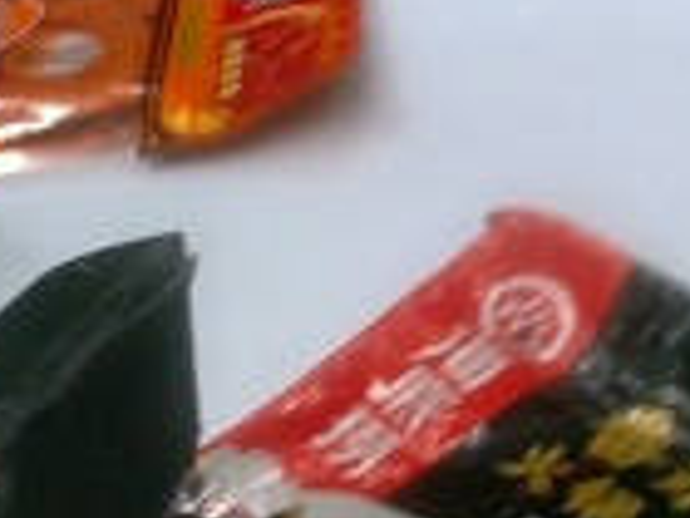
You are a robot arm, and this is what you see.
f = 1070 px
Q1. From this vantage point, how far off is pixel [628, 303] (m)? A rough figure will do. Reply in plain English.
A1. The range from the camera to pixel [628, 303] is 0.29 meters.

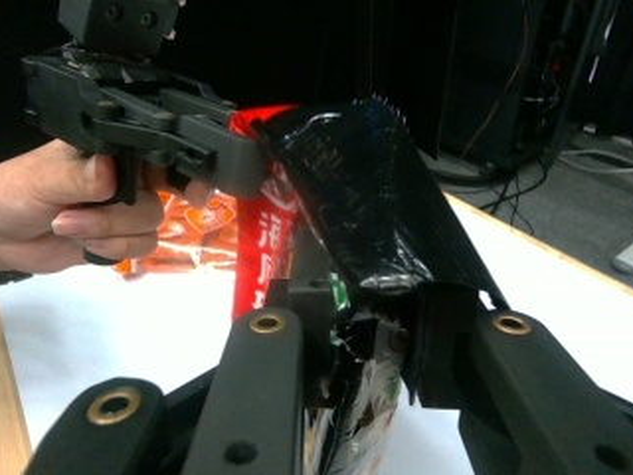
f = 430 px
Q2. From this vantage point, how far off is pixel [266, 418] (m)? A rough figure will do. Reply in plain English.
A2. The range from the camera to pixel [266, 418] is 0.05 meters.

